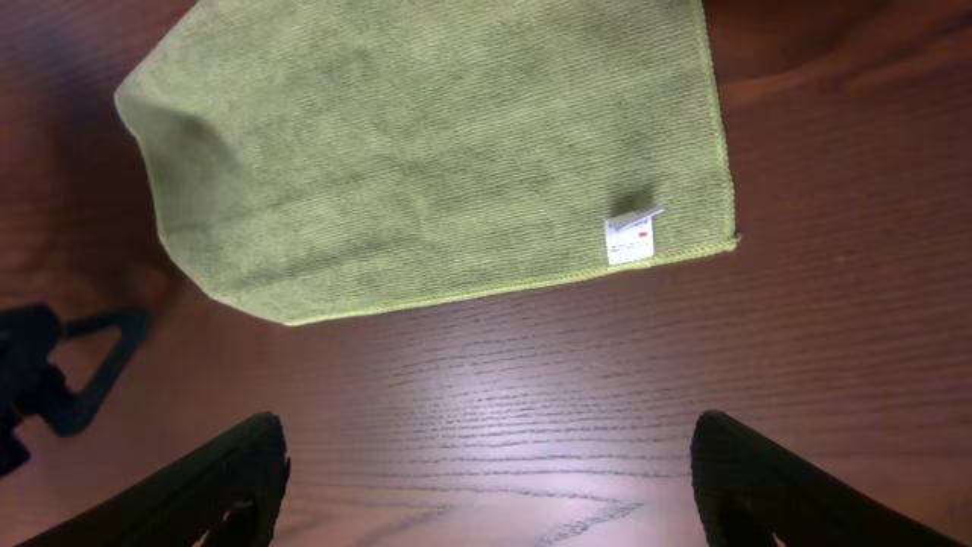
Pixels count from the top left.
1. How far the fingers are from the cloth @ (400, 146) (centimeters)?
about 19.4 cm
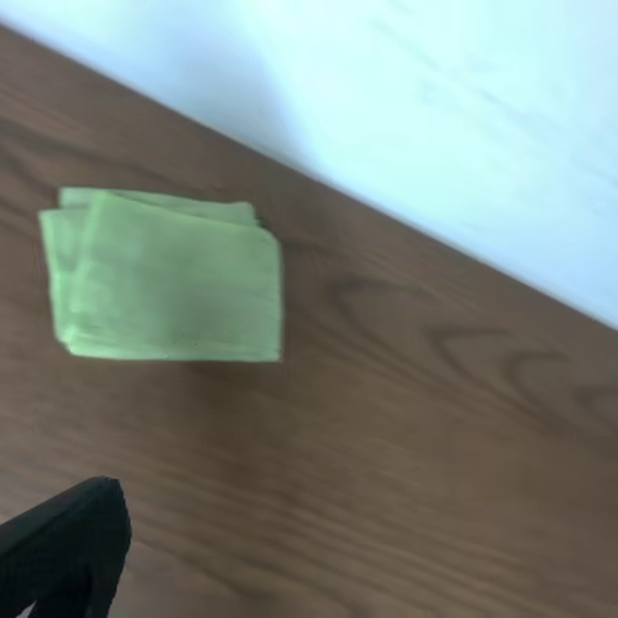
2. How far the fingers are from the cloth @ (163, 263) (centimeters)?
about 33.1 cm
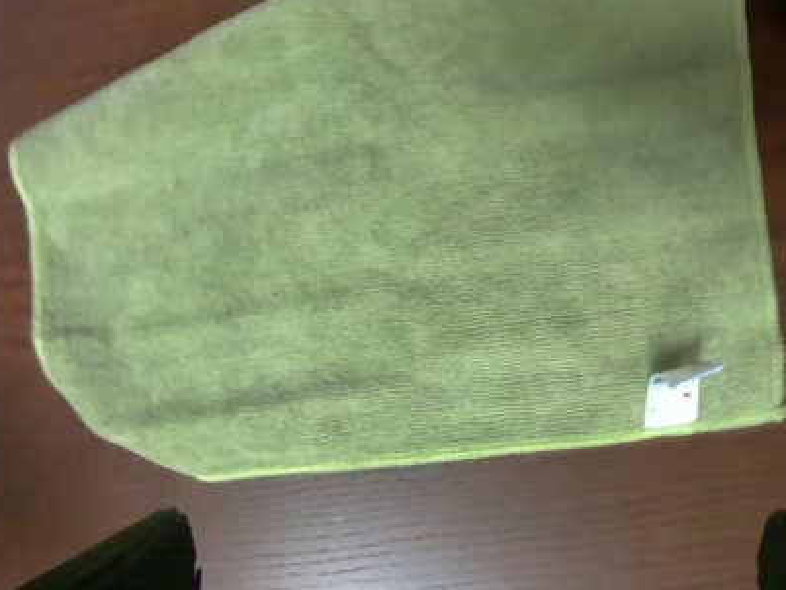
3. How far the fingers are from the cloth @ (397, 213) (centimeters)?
about 19.5 cm
